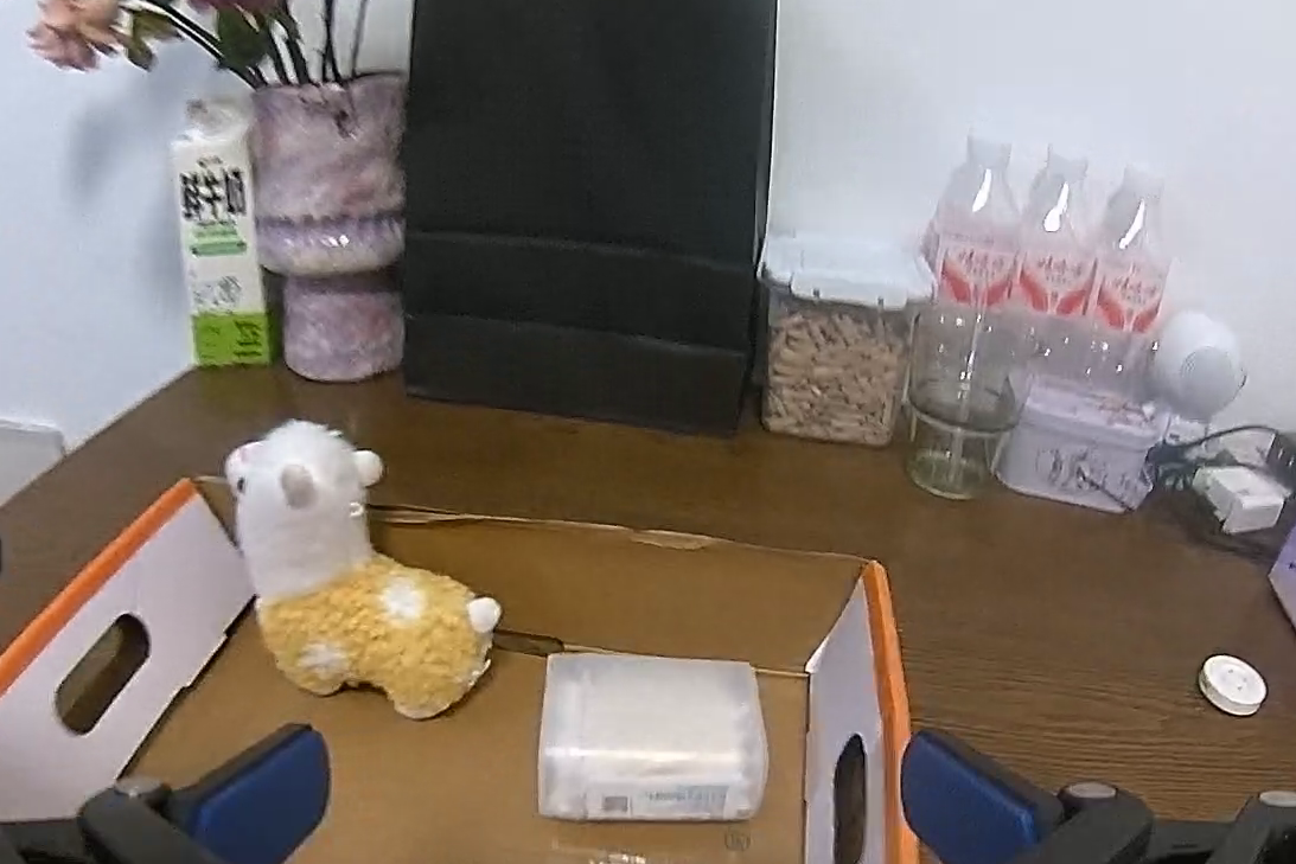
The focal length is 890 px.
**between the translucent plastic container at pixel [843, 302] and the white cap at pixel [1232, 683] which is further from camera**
The translucent plastic container

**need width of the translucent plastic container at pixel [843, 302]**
About 9.8 centimeters

